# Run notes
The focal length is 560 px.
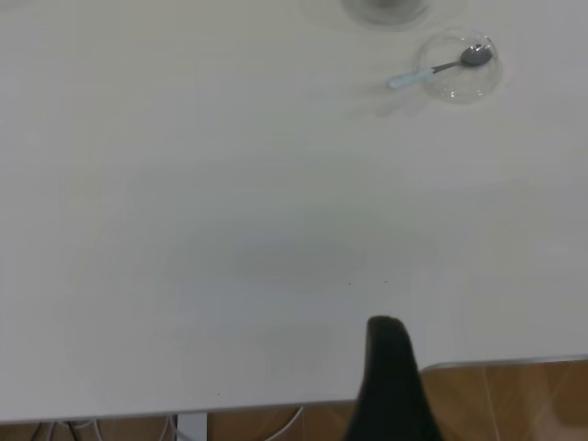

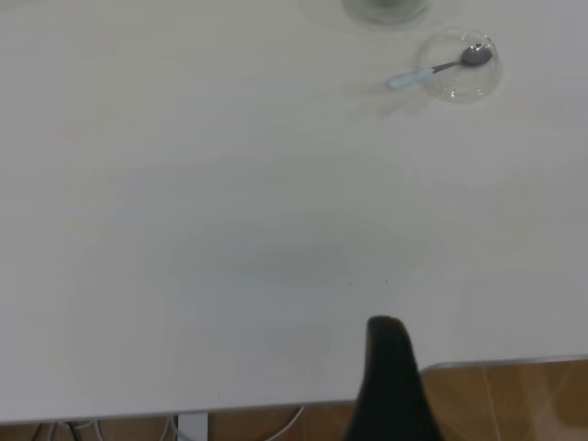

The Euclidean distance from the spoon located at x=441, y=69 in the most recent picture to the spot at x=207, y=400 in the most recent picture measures 16 inches.
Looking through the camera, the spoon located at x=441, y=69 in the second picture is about 23 inches away.
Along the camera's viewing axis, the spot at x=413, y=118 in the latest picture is 22 inches out.
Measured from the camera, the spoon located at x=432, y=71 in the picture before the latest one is 23 inches away.
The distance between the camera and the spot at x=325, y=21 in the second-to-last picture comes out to 24 inches.
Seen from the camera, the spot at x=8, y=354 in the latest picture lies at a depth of 18 inches.
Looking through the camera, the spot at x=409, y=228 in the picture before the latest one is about 20 inches away.
